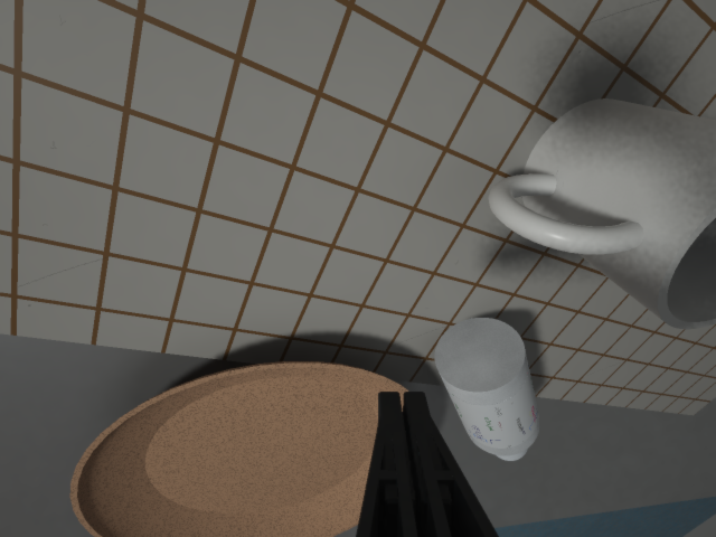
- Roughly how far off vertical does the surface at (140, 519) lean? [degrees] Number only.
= 59
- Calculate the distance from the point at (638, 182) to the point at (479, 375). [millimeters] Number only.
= 126
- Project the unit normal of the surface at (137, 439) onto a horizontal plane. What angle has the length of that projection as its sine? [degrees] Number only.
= 27
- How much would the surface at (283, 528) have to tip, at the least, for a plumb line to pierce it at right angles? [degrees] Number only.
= 31
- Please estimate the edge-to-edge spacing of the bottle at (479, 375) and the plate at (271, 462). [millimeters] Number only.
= 18
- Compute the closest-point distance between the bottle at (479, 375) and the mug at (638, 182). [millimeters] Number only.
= 60
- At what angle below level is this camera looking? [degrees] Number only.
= 53
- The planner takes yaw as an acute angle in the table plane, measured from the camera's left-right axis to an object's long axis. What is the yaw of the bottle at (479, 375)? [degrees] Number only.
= 67
